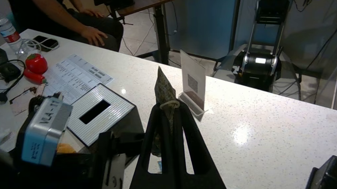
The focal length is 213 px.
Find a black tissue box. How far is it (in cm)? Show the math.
Pixel: (98, 111)
Endpoints: (69, 129), (132, 103)
Size in pixels = sqrt((132 - 69)^2 + (129 - 103)^2) = 68 px
Physical size ≈ 14.2 cm
Depth = focal length * physical size / size in pixels = 213 * 14.2 / 68 = 44.5 cm
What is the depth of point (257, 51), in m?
1.338
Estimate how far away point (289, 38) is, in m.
1.532
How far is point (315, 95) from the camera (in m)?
1.504
